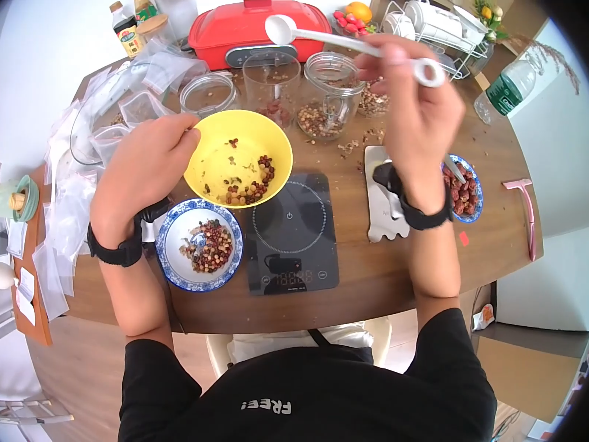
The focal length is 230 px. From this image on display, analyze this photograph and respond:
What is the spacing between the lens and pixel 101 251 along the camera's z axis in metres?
0.15

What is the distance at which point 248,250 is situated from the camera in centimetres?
35.0

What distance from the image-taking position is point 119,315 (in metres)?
0.21

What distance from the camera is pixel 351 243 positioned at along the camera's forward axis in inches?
14.81

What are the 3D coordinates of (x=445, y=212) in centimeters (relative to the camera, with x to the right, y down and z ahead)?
(15.8, -0.9, 19.7)

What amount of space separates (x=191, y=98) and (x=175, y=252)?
350mm

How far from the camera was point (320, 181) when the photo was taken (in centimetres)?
38.2

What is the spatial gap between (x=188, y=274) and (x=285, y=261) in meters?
0.16

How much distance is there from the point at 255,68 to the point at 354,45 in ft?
1.32

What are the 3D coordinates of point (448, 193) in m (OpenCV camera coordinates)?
(0.165, -0.029, 0.199)

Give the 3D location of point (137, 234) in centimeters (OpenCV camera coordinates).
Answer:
(-15.2, 1.2, 18.1)

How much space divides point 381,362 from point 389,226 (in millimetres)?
432

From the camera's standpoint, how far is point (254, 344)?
43.7 cm

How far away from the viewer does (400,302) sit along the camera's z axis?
0.38m

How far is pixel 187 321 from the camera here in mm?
345

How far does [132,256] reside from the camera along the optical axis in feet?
0.58

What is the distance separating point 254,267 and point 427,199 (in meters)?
0.26
